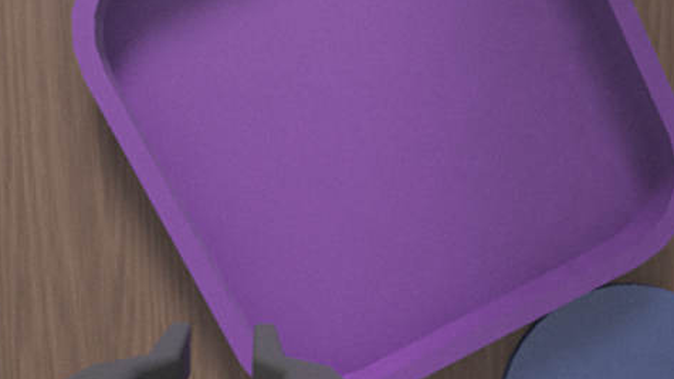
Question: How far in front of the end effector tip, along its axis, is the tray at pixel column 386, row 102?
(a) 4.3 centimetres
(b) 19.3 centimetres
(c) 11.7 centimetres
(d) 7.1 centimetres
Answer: (c) 11.7 centimetres

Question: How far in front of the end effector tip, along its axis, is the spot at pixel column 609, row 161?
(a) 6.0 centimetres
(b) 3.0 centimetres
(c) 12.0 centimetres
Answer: (c) 12.0 centimetres

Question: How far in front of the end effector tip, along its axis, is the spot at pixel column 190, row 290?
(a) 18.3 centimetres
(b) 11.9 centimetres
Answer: (b) 11.9 centimetres

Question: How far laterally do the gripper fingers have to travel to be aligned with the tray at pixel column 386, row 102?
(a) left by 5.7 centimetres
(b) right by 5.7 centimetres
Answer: (b) right by 5.7 centimetres

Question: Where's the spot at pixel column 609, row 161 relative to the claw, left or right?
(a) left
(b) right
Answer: (b) right

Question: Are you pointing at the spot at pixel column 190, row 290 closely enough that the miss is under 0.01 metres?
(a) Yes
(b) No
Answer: (b) No

